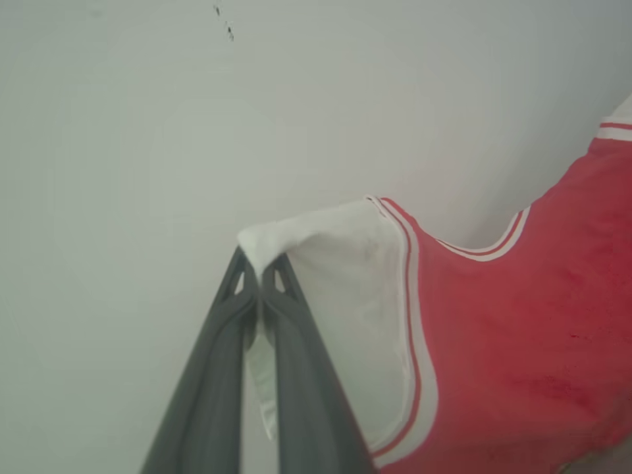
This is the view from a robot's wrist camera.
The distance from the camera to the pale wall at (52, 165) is 9 in.
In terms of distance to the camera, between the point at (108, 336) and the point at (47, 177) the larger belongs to the point at (108, 336).
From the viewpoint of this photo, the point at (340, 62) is 11 in away.
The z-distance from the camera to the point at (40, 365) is 11 in.
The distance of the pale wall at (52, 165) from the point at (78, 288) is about 4 in.
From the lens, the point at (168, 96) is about 10 in away.
